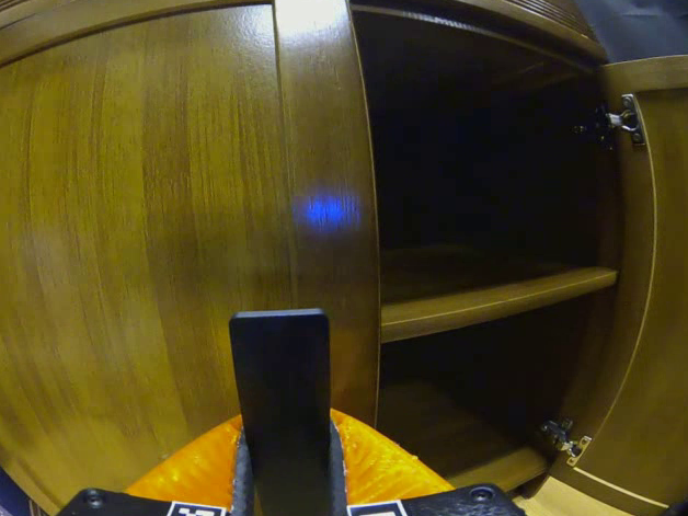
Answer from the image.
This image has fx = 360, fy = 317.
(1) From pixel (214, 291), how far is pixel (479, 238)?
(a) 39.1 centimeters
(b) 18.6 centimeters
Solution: a
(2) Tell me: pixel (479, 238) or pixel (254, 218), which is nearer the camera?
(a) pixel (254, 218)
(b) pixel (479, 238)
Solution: a
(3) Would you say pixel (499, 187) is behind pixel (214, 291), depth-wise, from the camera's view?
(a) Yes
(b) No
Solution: a
